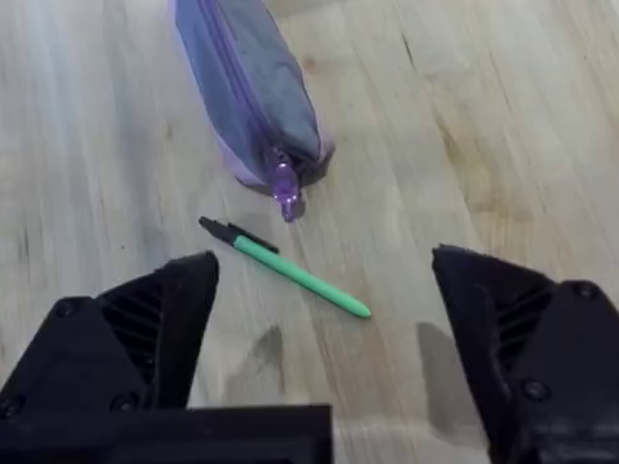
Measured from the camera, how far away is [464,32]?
0.398m

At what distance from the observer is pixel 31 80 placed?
409mm

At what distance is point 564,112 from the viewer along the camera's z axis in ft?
1.230

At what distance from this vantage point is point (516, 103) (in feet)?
1.244

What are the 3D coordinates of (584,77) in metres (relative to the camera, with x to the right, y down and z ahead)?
(0.228, -0.128, 0.382)

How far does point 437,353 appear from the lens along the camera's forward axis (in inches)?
13.14

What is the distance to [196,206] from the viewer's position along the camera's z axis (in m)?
0.372

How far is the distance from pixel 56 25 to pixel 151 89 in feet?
0.371

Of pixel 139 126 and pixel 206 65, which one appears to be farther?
pixel 139 126

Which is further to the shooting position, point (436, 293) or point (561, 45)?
point (561, 45)

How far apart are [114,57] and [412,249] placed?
0.301 meters

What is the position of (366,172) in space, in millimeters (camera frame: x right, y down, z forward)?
(45, -47, 371)

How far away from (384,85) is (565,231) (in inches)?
7.18

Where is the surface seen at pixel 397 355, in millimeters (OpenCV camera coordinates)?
(63, 88, 335)

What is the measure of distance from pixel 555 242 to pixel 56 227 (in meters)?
0.382

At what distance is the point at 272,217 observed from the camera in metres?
0.366

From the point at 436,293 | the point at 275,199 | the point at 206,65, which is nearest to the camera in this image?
the point at 206,65

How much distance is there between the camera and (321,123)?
384 millimetres

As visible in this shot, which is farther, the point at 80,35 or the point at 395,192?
the point at 80,35

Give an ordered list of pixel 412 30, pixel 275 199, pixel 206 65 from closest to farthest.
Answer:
pixel 206 65 → pixel 275 199 → pixel 412 30

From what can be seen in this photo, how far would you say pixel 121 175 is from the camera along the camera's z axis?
0.382 meters

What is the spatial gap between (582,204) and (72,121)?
41.4cm

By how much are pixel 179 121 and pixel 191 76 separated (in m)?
0.043
